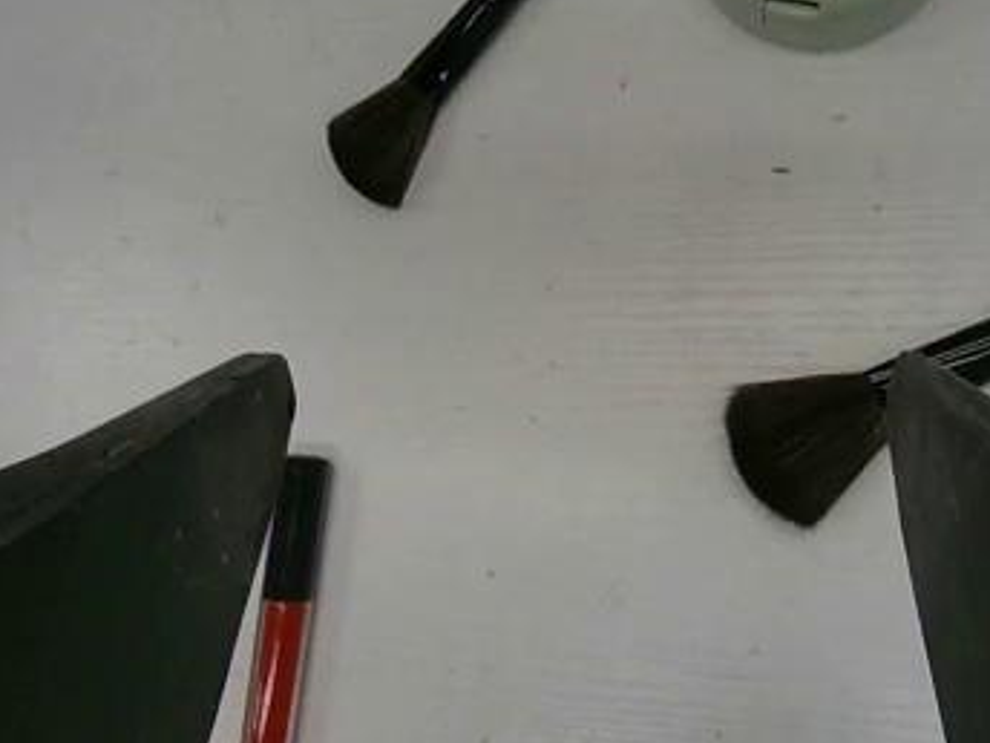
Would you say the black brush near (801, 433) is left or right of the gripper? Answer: Right.
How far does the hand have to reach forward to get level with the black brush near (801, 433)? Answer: About 6.7 centimetres.
